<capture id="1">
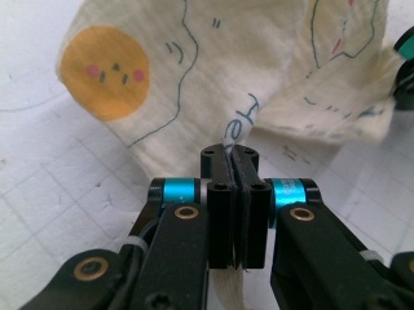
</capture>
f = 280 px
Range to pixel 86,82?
0.094 m
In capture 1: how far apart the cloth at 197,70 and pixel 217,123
0.021 m
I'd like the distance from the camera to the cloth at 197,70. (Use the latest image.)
0.104 m
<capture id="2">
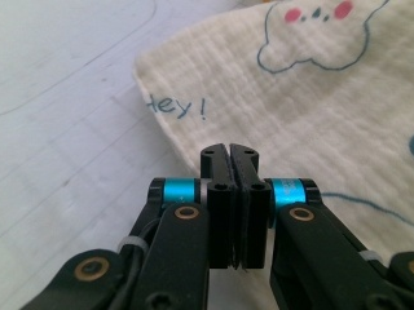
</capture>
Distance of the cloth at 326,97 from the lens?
0.133 m
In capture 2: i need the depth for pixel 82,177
0.129 m
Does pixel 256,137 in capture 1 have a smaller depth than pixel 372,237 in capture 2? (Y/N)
N
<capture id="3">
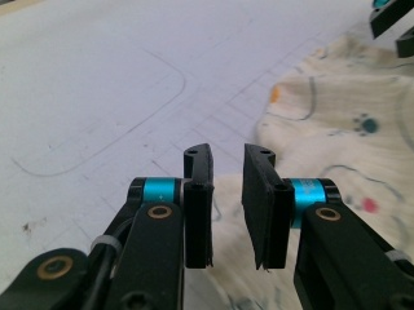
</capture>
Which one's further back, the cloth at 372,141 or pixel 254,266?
The cloth at 372,141
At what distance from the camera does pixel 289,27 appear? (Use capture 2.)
0.147 m
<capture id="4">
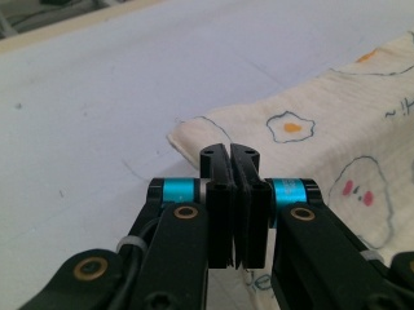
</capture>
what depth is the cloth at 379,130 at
0.158 m
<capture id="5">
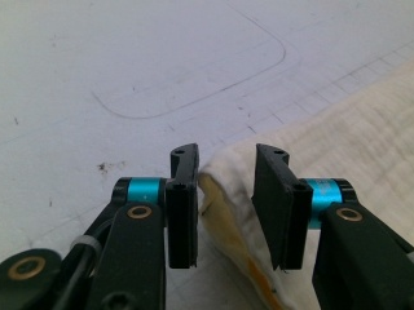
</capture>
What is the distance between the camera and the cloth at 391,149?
0.162 m
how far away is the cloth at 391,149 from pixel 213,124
0.103 m
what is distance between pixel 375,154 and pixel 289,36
0.120 m
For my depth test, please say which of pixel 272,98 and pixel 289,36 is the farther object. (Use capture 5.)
Pixel 289,36
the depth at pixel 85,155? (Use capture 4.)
0.189 m
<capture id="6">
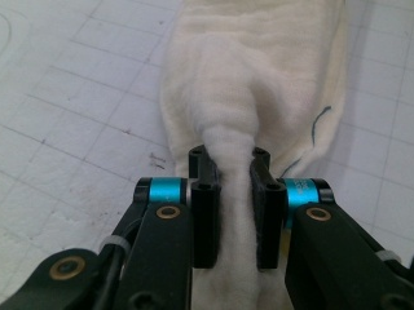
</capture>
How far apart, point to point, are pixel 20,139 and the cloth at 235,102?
0.106 m
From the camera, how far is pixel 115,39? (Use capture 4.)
0.286 m
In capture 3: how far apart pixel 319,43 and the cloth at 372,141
0.143 m
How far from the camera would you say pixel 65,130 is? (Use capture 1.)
0.137 m
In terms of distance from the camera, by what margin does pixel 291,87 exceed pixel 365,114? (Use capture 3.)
0.031 m
